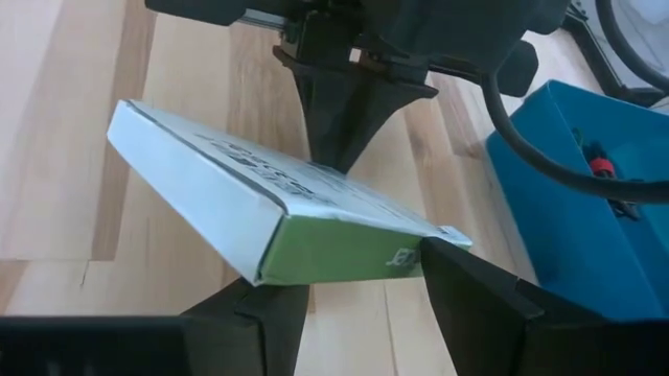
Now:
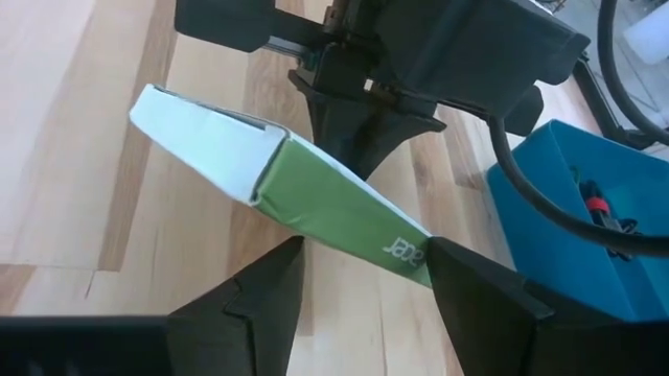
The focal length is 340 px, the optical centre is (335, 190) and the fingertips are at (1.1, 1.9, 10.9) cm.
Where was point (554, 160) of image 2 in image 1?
[555, 123]
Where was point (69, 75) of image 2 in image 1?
[45, 67]
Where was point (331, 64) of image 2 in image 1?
[313, 33]
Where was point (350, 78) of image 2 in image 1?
[334, 48]
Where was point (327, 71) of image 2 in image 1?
[310, 41]
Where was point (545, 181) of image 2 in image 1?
[546, 144]
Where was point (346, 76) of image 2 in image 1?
[330, 46]
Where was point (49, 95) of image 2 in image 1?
[26, 89]
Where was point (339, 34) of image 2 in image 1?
[319, 3]
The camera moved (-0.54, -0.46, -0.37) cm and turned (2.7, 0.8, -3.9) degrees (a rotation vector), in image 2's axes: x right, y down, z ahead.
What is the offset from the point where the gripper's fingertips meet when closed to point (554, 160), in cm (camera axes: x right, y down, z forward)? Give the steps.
Match in image 1: (555, 123)
Lens distortion: small
With the camera's turn undone = (555, 123) rotated by (-2.7, -0.8, 3.9) degrees = (550, 155)
Disparity in y = 155 − 160 = -5 px, too small to triangulate
Estimated depth ≈ 24.6 cm
Right of the camera ≈ 16.0 cm
Down from the camera ≈ -2.2 cm
From the fingertips = (right, down, depth) − fingertips = (16.0, -2.2, 24.6) − (1.1, 1.9, 10.9) = (14.9, -4.1, 13.7) cm
Would the fingertips close on that exact spot? no
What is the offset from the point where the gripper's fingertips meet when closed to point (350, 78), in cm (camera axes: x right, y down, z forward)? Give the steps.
Match in image 1: (334, 48)
Lens distortion: small
With the camera's turn undone = (334, 48) rotated by (-2.7, -0.8, 3.9) degrees = (338, 67)
Disparity in x = 338 − 350 = -12 px
Pixels from centre = 338 − 335 = 3 px
Depth = (focal length × move right − pixels from centre × move ahead) ÷ disparity = (340 × (-0.54) − 3 × (-0.37)) ÷ (-12) = (-183.6 − (-1.11)) ÷ (-12) = -182.49 ÷ (-12) = 15.2 cm
Right of the camera = (x − centre x) × depth ÷ focal length = (350 − 335) × 15.2 ÷ 340 = 0.7 cm
Down from the camera = (y − centre y) × depth ÷ focal length = (78 − 190) × 15.2 ÷ 340 = -5.0 cm
From the fingertips = (right, down, depth) − fingertips = (0.7, -5.0, 15.2) − (1.1, 1.9, 10.9) = (-0.4, -6.9, 4.3) cm
Would the fingertips close on that exact spot? no
